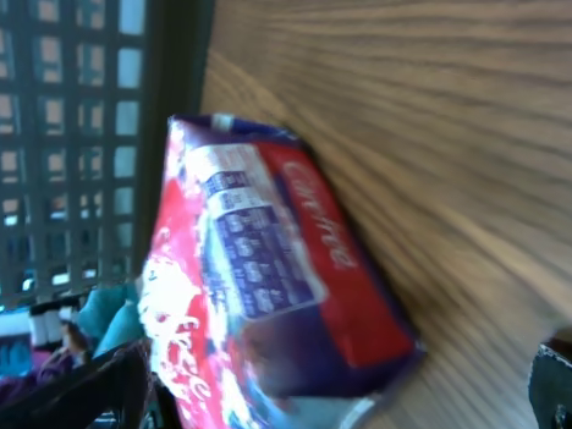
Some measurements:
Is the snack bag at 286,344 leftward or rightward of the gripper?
Left
